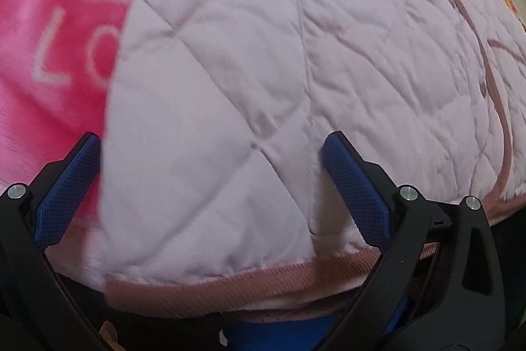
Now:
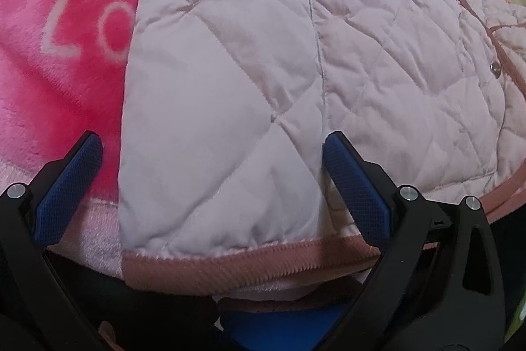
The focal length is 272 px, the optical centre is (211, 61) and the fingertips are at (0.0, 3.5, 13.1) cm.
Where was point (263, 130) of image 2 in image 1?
[243, 158]
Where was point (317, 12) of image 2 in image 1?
[308, 29]
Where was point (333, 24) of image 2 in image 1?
[324, 43]
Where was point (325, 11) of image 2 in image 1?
[315, 28]
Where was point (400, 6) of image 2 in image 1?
[396, 21]
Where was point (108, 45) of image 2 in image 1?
[97, 72]
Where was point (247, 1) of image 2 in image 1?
[231, 22]
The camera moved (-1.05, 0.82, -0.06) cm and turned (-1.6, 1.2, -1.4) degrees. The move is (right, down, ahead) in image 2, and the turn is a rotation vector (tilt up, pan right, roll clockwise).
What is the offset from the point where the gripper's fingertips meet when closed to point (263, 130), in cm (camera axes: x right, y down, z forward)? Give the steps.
In image 1: (243, 158)
Lens distortion: small
Without the rotation = (243, 158) rotated by (1.6, -1.2, 1.4) degrees = (235, 150)
Disparity in x = 235 - 263 = -28 px
Pixels from centre = 235 - 211 = 24 px
Depth = (focal length * move right - pixels from centre * move ahead) / disparity = (272 * (-1.05) - 24 * (-0.06)) / (-28) = (-285.6 - (-1.44)) / (-28) = -284.16 / (-28) = 10.1 cm
Right of the camera = (x - centre x) * depth / focal length = (263 - 211) * 10.1 / 272 = 1.9 cm
Down from the camera = (y - centre y) * depth / focal length = (130 - 61) * 10.1 / 272 = 2.6 cm
From the fingertips = (right, down, depth) - fingertips = (1.9, 2.6, 10.1) - (0.0, 3.5, 13.1) = (1.9, -0.9, -3.0) cm
If I closed now, would that point be between the fingertips? maybe
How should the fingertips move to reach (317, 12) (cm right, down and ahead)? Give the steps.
In image 1: (308, 29)
Lens distortion: too large to triangulate
Estimated depth ≈ 13.9 cm
Right of the camera ≈ 5.8 cm
Down from the camera ≈ -2.6 cm
From the fingertips = (right, down, depth) - fingertips = (5.8, -2.6, 13.9) - (0.0, 3.5, 13.1) = (5.8, -6.1, 0.8) cm
If I closed now, would that point be between the fingertips? no
